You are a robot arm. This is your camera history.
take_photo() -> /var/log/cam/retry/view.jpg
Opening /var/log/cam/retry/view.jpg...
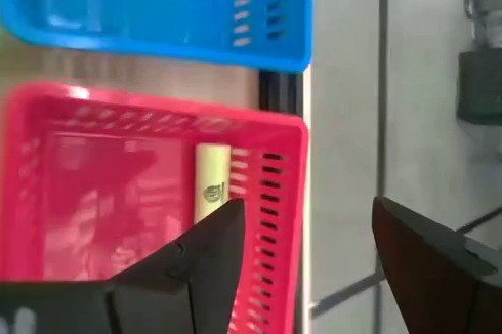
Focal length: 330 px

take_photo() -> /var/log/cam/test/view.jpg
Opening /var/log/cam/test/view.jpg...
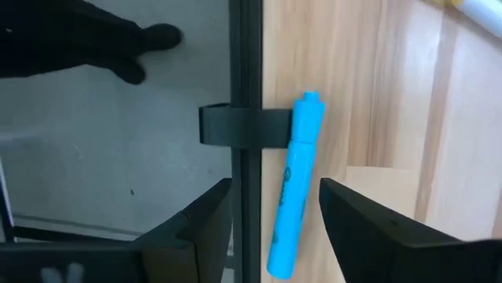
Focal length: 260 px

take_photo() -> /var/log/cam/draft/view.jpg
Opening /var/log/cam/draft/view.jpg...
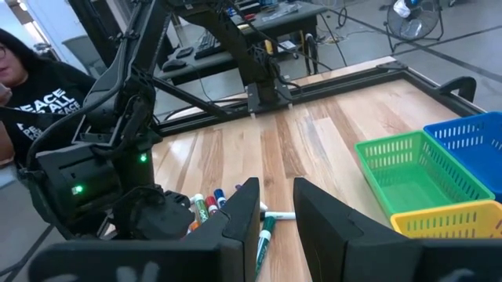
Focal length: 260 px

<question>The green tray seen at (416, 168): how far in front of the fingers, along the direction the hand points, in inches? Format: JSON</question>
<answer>{"answer_in": 11.0}</answer>
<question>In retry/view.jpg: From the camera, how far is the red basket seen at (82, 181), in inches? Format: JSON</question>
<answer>{"answer_in": 5.8}</answer>
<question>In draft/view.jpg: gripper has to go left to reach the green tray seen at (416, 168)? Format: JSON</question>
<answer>{"answer": false}</answer>
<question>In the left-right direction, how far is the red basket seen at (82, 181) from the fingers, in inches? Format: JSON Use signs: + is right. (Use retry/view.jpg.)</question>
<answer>{"right_in": -3.8}</answer>
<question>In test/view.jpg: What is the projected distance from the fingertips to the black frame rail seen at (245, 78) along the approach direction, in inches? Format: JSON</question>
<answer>{"answer_in": 2.6}</answer>
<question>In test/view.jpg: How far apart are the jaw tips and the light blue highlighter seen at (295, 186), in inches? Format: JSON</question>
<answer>{"answer_in": 1.8}</answer>
